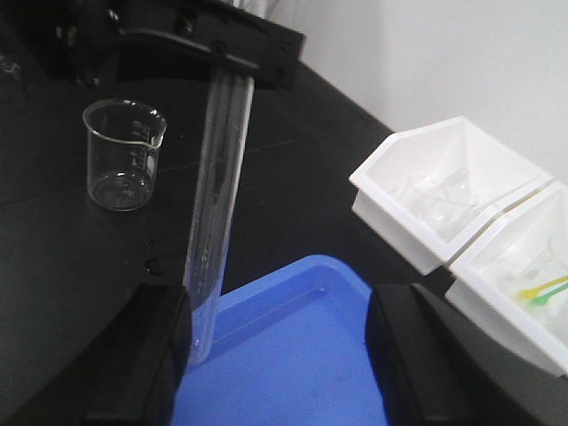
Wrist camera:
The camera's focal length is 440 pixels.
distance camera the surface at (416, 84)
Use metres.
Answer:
Approx. 0.762 m
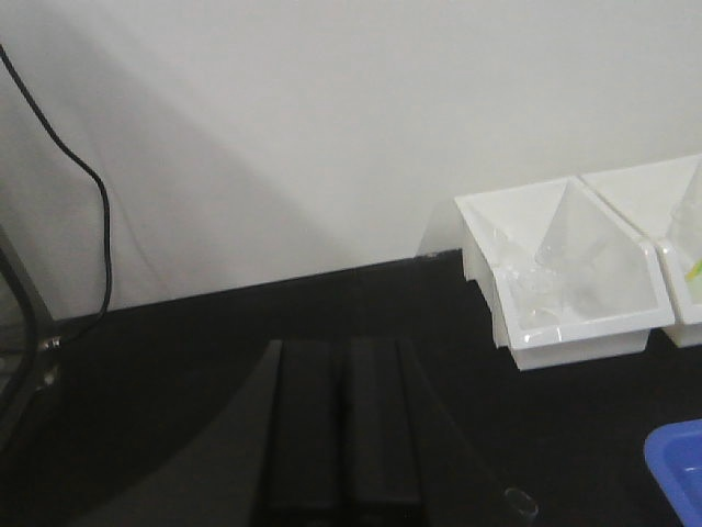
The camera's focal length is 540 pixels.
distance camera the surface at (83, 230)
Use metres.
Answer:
Approx. 0.761 m
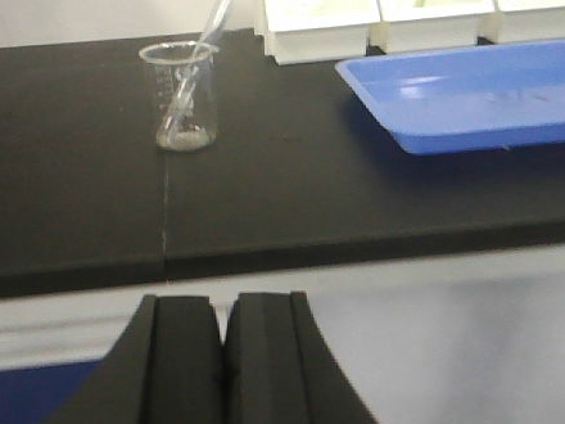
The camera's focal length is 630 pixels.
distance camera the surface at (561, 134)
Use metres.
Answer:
Approx. 0.609 m
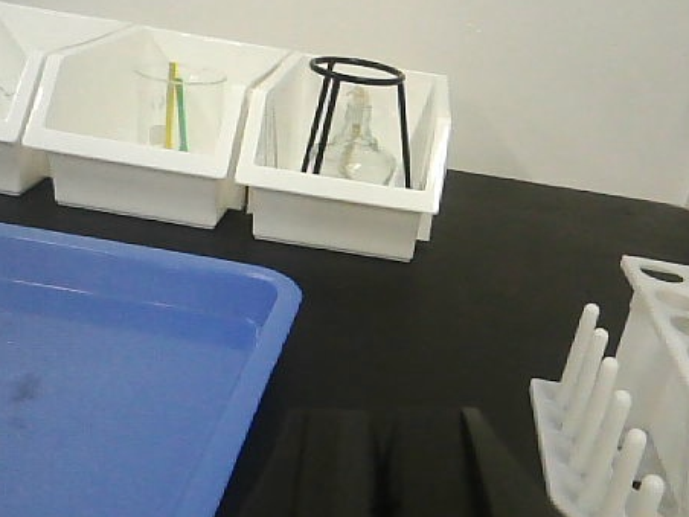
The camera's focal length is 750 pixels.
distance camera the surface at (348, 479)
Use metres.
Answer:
Approx. 0.091 m
